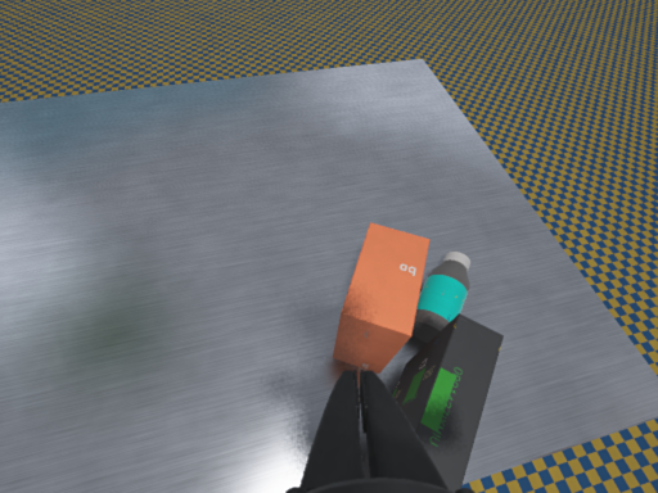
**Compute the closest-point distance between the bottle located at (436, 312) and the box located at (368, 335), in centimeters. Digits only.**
1.3

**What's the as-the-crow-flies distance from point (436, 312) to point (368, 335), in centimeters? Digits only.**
11.1

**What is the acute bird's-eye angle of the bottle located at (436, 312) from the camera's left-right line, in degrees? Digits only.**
60

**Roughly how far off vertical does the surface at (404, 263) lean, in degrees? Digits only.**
90

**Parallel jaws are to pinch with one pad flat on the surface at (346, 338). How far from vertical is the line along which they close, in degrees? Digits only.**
90

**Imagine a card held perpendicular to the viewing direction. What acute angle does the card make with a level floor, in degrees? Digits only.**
32

